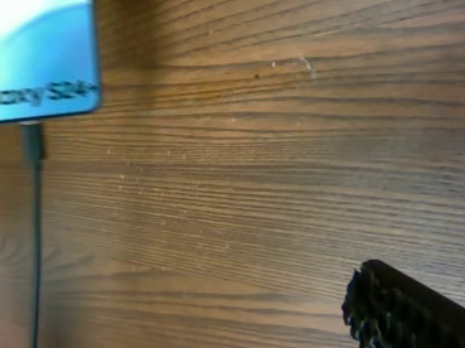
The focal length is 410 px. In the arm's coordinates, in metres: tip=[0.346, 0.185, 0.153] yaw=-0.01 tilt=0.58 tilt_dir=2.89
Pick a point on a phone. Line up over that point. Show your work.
Phone: pixel (14, 28)
Where the gripper would land: (331, 119)
Error right in the image ≈ -0.128 m
Error up in the image ≈ 0.050 m
Image right, in the arm's axes = (cos(yaw), sin(yaw)) = (cos(-0.01), sin(-0.01)) = (1.000, -0.010)
Image up, in the arm's axes = (-sin(yaw), cos(yaw)) = (0.010, 1.000)
Move = error right × image right + error up × image up = -0.128 × (1.000, -0.010) + 0.050 × (0.010, 1.000) = (-0.128, 0.051) m
Target = tip + move = (0.346, 0.185) + (-0.128, 0.051) = (0.218, 0.236) m
Length of the move = √((-0.128)² + 0.051²) = 0.138 m
Lined up before the move (within 0.02 m)? 0.138 ≥ 0.02, so no
